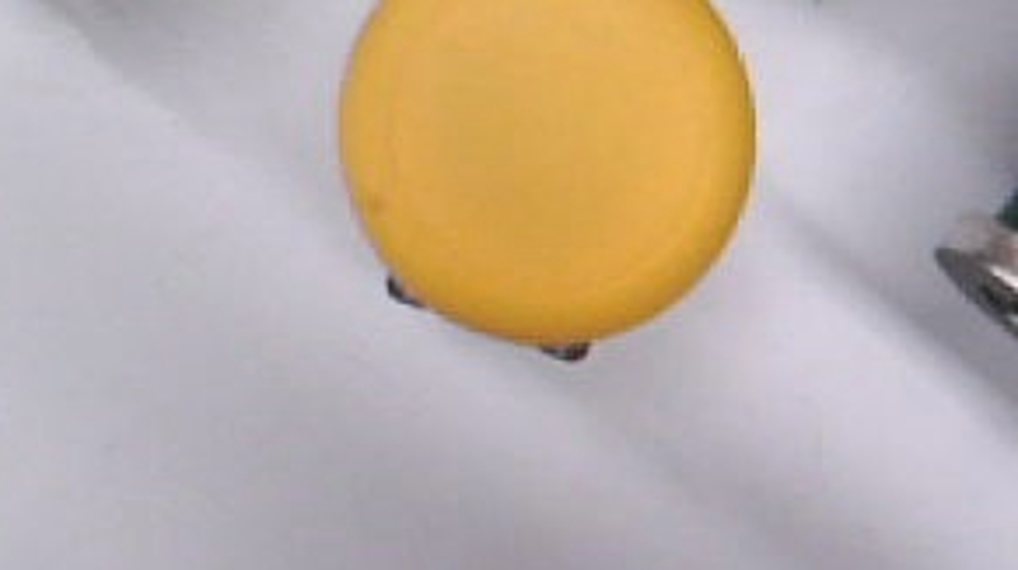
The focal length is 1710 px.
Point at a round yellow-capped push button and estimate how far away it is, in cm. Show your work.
Location: (547, 99)
Edge pixels: (356, 196), (744, 67)
Apparent span = sqrt((744 - 356)^2 + (196 - 67)^2) = 409 px
Physical span: about 3.7 cm
Distance from the camera = focal length * physical span / apparent span = 1710 * 3.7 / 409 = 15.5 cm
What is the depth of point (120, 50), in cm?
22.2
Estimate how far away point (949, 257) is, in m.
0.18
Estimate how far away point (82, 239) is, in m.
0.22
